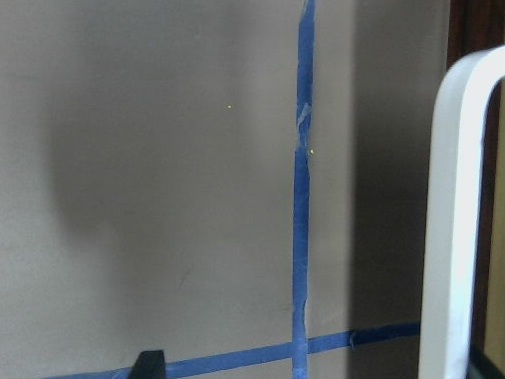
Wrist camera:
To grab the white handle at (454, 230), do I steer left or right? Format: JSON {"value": "right"}
